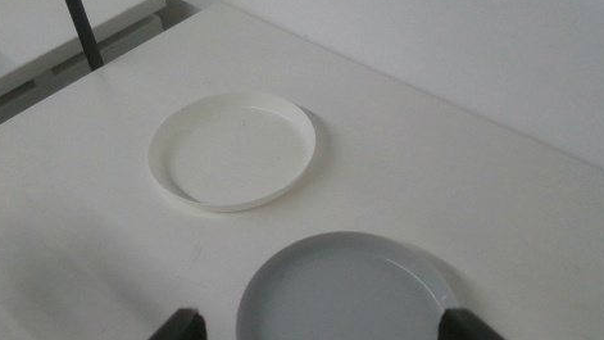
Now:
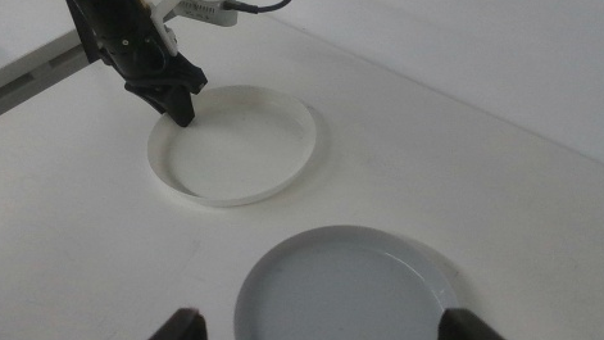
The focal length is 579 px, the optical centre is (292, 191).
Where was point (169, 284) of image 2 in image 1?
[171, 290]
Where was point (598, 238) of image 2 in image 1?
[598, 242]
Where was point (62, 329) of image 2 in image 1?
[64, 335]
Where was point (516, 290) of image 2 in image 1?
[516, 295]
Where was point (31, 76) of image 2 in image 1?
[33, 83]
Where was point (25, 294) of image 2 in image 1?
[27, 300]
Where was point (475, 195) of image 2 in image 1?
[475, 200]
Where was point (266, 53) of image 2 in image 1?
[266, 59]
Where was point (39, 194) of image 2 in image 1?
[41, 201]
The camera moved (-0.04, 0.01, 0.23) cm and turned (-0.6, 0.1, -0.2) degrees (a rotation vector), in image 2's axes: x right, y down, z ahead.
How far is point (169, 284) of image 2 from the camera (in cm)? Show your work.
Same point in image 1: (171, 290)
Lens distortion: small
Without the rotation = (171, 290) rotated by (0.6, -0.1, 0.2) degrees = (170, 283)
Shift in x = 170 - 169 = 1 px, too small to triangulate
Depth: about 52.7 cm
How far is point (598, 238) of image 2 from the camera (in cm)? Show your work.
Same point in image 1: (598, 242)
Lens distortion: small
Without the rotation = (598, 242) rotated by (0.6, -0.1, 0.2) degrees = (596, 237)
Shift in x = 596 - 598 = -2 px, too small to triangulate
Depth: about 54.6 cm
